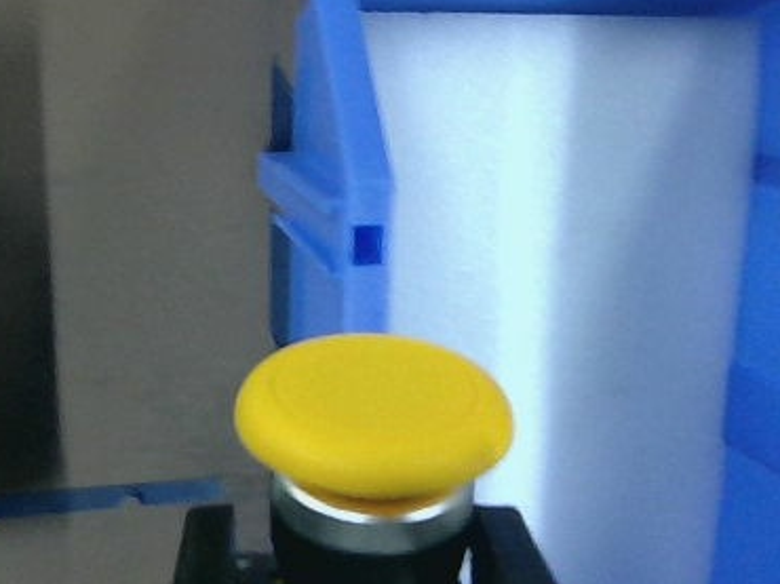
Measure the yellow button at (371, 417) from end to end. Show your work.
Actual span ≈ 4.2 cm
Opposite edges: (237, 410), (510, 426)
Span in pixels = √((510 − 237)² + (426 − 410)²) = 273 px
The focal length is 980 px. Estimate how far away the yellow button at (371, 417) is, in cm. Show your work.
Depth = focal length × actual span / span in pixels = 980 × 4.2 / 273 = 15.1 cm
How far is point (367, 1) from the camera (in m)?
0.333
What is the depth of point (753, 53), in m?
0.370
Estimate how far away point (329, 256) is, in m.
0.263
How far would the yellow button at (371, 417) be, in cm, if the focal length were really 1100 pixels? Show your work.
Depth = focal length × actual span / span in pixels = 1100 × 4.2 / 273 = 16.9 cm
